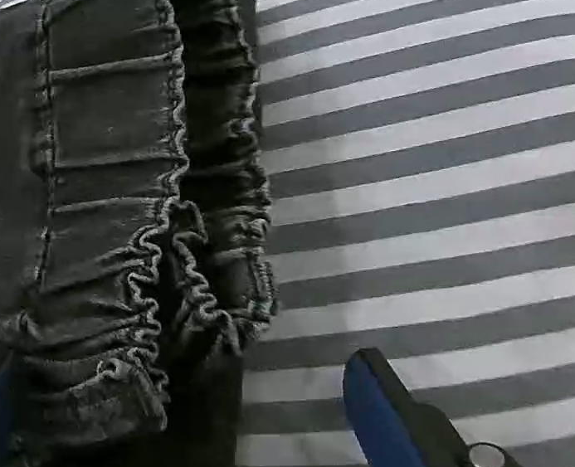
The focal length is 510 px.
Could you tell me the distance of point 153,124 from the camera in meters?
0.128

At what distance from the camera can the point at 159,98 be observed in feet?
0.422

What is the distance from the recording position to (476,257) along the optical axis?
0.134 metres

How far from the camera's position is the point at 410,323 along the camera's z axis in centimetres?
13.1

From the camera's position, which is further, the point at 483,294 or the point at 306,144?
the point at 306,144

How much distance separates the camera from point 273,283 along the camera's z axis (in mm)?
131

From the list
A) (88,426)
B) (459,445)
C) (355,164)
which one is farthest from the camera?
(355,164)

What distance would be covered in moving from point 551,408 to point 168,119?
0.409ft

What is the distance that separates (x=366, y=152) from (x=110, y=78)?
0.079 metres

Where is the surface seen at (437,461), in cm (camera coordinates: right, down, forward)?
(2.6, 3.8, 7.7)

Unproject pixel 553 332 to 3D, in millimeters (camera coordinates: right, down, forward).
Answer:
(72, 26, 120)

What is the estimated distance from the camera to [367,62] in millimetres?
168

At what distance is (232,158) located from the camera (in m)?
0.139

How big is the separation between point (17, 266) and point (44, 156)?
3.4 centimetres

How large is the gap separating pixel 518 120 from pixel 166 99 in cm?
10.7

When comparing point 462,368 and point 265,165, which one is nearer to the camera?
point 462,368

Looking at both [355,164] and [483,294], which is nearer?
[483,294]

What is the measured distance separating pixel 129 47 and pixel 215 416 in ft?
0.344

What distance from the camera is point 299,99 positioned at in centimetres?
16.9

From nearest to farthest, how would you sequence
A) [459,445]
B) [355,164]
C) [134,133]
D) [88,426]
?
1. [459,445]
2. [88,426]
3. [134,133]
4. [355,164]

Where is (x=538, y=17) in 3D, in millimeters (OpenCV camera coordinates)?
(95, -75, 158)

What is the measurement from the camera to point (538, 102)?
0.146 meters

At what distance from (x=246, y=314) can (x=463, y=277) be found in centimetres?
5.9
